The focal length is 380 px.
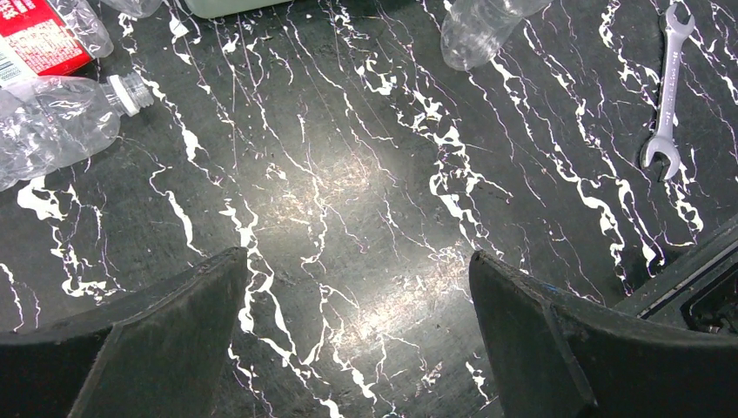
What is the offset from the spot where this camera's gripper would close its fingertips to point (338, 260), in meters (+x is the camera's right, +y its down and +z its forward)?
(-0.019, 0.026, 0.195)

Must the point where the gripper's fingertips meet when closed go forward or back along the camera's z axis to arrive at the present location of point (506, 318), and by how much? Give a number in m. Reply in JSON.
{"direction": "back", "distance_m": 0.038}

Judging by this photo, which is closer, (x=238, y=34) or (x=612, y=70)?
(x=238, y=34)

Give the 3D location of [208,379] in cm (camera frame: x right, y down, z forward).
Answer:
(-4.7, 5.1, 11.4)

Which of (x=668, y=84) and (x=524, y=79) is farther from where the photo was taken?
(x=668, y=84)

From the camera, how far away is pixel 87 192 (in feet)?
1.018

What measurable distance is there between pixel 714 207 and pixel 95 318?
59.7 cm

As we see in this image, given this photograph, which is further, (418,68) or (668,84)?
(668,84)

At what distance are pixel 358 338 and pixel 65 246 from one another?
256 mm

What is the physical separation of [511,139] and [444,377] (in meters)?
0.249

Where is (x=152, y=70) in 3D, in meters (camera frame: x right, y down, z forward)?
(-0.187, -0.128, 0.333)

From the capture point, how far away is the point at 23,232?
29.7 centimetres

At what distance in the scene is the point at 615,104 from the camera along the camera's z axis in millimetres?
430

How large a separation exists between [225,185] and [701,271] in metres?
0.525

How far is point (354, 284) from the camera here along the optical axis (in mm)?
345

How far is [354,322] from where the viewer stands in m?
0.341

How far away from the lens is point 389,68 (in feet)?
1.245

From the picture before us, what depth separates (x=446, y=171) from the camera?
37.8cm

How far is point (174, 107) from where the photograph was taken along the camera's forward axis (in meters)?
0.333

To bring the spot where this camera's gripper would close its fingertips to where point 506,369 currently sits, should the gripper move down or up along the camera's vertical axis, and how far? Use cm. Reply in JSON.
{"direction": "down", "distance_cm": 2.9}

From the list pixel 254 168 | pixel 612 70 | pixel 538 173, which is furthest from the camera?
pixel 612 70

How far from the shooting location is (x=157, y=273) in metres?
0.314

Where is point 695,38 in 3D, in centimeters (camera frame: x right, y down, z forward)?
(41.9, -21.8, 46.7)

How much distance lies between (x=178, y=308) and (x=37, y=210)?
300mm

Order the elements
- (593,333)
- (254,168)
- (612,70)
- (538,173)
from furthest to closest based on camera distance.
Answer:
(612,70)
(538,173)
(254,168)
(593,333)

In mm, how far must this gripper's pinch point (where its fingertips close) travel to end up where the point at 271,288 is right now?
203

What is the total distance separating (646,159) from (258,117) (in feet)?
1.388
